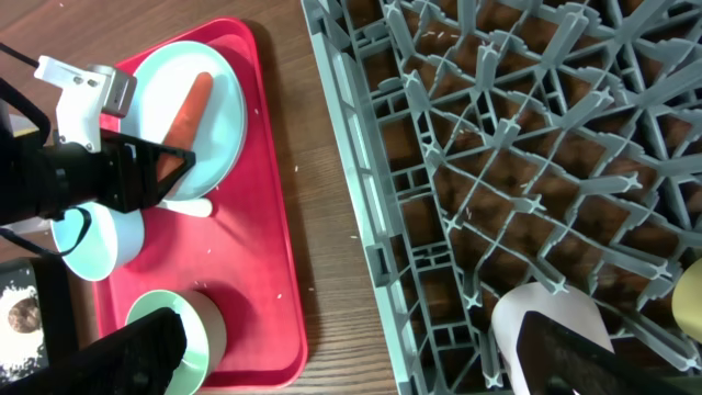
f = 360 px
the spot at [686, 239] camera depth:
25.6 centimetres
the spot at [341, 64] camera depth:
28.5 centimetres
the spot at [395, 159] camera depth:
34.0 centimetres
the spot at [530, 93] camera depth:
28.6 centimetres
